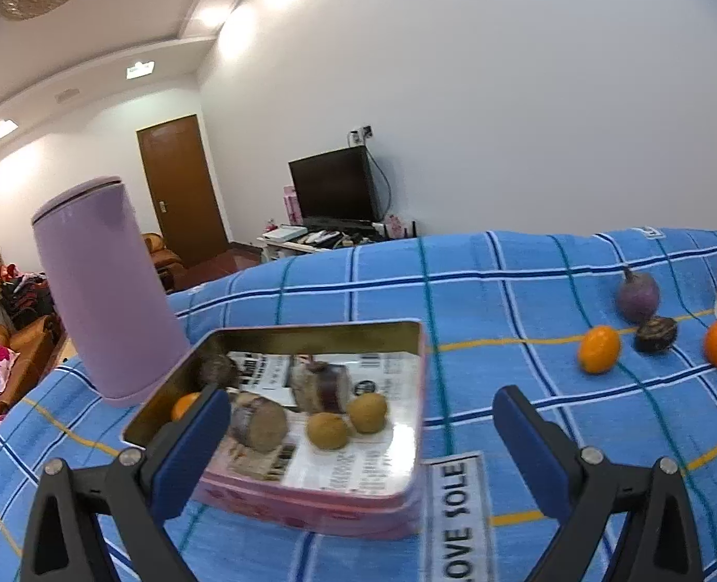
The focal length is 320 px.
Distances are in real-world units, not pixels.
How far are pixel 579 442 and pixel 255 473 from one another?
212 millimetres

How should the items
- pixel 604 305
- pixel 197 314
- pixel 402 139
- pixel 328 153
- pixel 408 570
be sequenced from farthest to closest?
1. pixel 328 153
2. pixel 402 139
3. pixel 197 314
4. pixel 604 305
5. pixel 408 570

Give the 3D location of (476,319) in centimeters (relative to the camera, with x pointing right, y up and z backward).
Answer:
(11.2, -2.6, -28.6)

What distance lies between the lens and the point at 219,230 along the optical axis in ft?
13.49

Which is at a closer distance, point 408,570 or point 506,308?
point 408,570

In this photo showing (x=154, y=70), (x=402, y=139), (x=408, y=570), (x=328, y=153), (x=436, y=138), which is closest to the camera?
(x=408, y=570)

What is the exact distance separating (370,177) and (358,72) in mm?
661

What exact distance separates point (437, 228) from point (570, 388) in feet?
4.94

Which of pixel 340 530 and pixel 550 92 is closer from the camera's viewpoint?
pixel 340 530

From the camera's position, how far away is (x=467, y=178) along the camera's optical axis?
1365 millimetres

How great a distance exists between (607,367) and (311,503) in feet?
0.75

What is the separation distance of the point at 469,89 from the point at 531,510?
1484mm

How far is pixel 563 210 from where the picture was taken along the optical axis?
106.8 cm

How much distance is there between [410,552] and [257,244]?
3.73 meters

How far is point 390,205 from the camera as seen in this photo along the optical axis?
180.3cm

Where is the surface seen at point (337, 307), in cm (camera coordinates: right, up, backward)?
(-2.2, -1.7, -32.6)

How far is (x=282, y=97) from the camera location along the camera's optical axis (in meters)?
2.13

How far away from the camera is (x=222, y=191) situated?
387.2 cm

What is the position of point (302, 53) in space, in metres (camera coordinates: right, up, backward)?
(-0.399, 1.677, -1.756)

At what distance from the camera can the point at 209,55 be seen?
2790 mm

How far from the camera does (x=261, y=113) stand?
8.019 ft

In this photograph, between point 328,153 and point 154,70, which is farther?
point 154,70

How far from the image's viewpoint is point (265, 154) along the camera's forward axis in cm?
266.4
